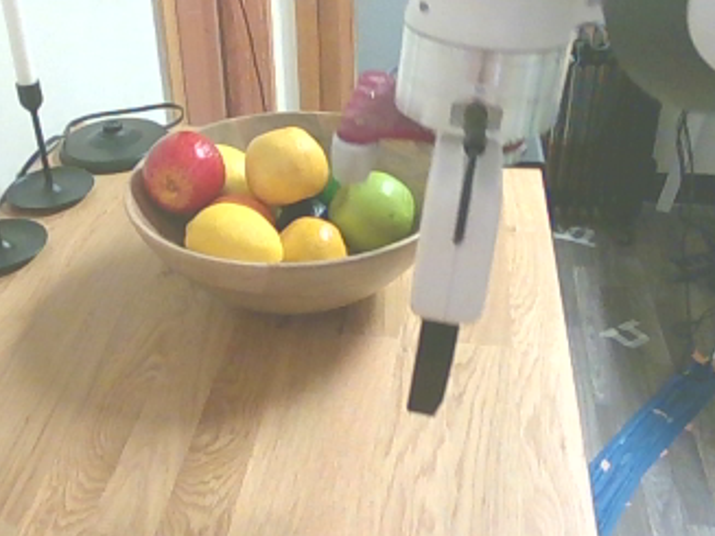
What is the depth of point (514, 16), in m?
0.414
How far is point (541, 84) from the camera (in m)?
0.431
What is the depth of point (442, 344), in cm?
48.5
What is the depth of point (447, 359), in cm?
49.2
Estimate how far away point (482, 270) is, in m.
0.411
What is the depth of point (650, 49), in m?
0.338
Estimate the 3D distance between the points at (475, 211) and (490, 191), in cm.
1.2
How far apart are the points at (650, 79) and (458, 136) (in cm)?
11.0
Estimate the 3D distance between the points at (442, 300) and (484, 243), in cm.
3.6
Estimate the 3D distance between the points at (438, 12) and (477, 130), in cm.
6.4
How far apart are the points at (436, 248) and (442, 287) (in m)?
0.021
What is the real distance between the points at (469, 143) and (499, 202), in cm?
3.2
